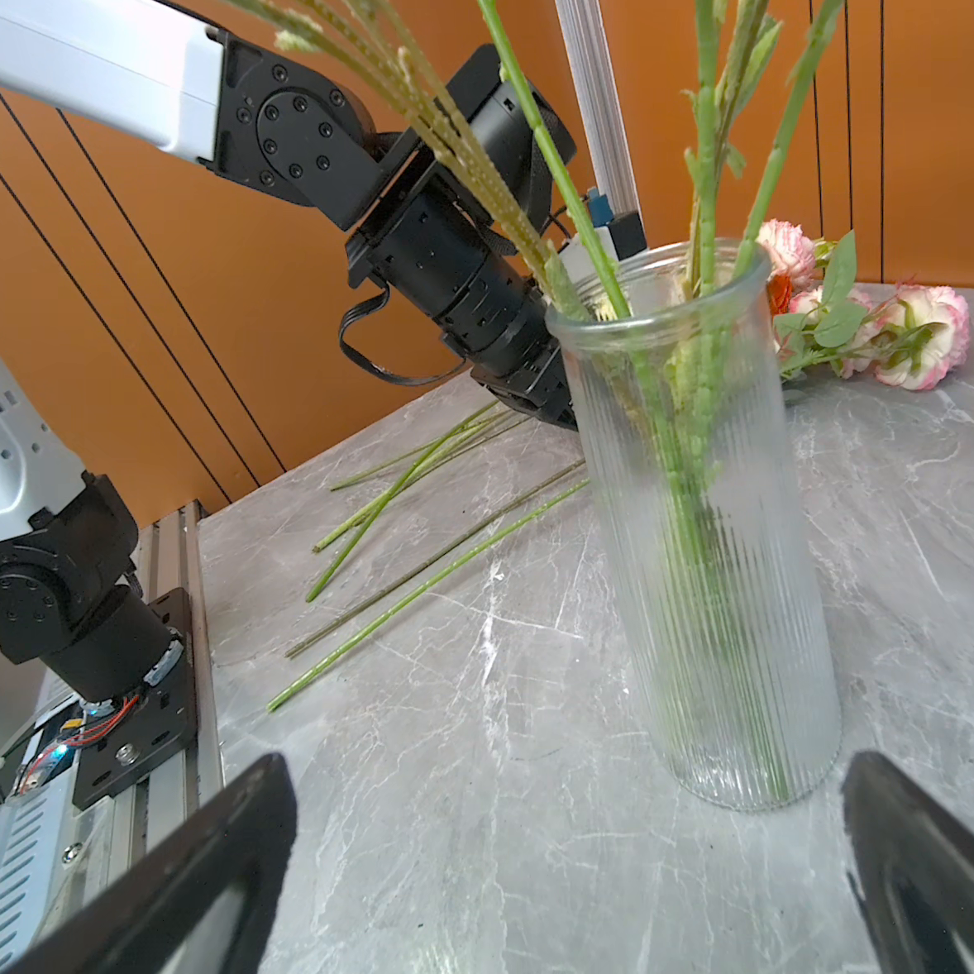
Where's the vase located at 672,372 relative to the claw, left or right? The vase located at 672,372? right.
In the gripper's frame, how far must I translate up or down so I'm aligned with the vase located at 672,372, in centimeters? Go 3.9 cm up.
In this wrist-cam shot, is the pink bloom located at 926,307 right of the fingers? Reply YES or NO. YES.
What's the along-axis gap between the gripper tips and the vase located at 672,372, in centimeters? 8.4 cm forward.
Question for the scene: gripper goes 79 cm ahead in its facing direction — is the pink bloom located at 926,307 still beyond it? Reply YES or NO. NO.
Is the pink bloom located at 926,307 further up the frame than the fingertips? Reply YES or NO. YES.
